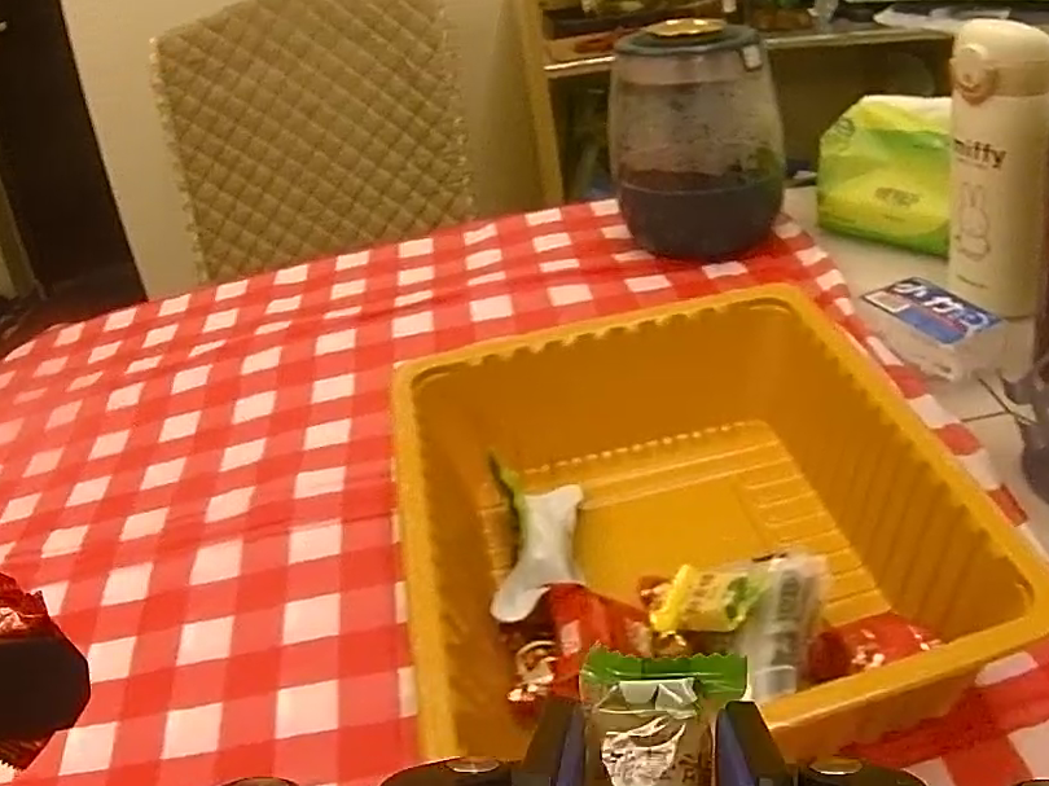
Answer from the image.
Prompt: Is the measured width of the jar located at (698, 159) above 7 cm? (Y/N)
Response: Y

Prompt: how far and which way, in camera directions (left/right, up/down, forward/back), is the orange tray located at (719, 429) from the jar located at (698, 159)? Measure in cm.
Response: right: 0.3, down: 19.2, back: 12.6

